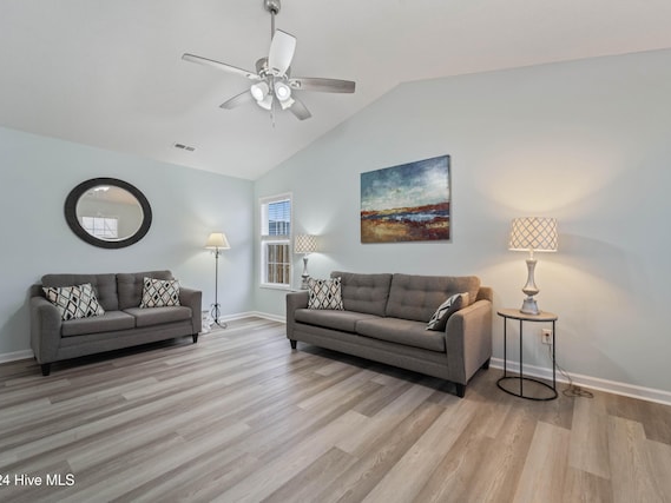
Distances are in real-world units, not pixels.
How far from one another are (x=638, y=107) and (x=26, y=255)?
6164mm

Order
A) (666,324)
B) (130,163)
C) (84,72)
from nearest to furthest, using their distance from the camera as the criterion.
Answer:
(666,324) → (84,72) → (130,163)

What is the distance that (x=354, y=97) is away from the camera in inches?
151

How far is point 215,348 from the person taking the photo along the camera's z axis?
3813 mm

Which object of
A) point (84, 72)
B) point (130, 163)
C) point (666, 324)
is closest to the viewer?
point (666, 324)

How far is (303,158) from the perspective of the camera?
192 inches

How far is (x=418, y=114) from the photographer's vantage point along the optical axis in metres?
3.61

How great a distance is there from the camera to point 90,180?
3948 mm

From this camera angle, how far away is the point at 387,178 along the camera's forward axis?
3.86 m

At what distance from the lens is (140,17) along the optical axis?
243 centimetres

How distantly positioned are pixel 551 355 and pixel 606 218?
130 centimetres

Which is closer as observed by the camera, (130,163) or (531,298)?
(531,298)

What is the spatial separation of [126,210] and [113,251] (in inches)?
22.9

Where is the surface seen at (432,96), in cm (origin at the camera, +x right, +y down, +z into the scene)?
(112, -179, 350)

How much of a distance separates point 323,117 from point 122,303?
357cm

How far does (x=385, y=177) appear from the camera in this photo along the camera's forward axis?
3.88m

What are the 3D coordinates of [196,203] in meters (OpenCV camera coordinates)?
(-2.22, -0.78, 4.99)

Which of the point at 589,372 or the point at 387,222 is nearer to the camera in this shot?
the point at 589,372

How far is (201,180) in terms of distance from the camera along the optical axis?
5.04m

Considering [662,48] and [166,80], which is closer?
[662,48]

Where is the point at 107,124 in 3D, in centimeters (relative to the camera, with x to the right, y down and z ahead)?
(-260, -146, 360)

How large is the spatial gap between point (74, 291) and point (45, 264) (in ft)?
2.12

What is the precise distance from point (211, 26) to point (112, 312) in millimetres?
3265
